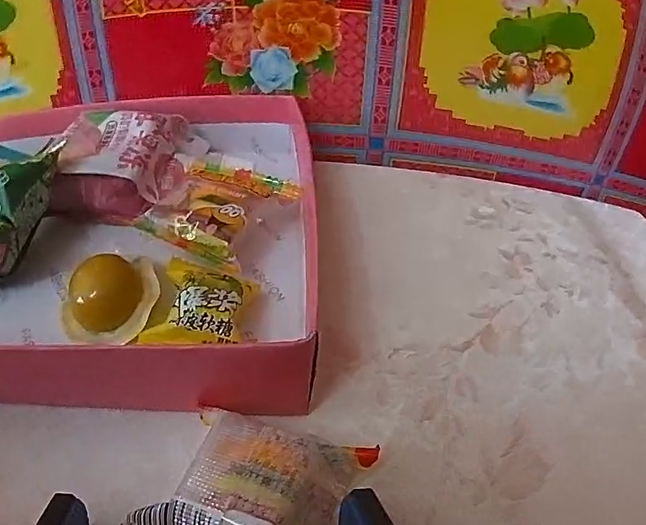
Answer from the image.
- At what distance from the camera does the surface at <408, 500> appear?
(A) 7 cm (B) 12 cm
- (B)
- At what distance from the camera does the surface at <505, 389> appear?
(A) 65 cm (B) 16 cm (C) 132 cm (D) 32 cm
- (B)
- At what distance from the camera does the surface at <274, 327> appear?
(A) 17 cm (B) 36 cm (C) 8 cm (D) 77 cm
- (A)
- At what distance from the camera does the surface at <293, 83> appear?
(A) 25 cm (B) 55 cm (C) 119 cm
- (A)
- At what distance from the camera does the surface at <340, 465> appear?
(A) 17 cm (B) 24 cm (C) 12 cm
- (C)
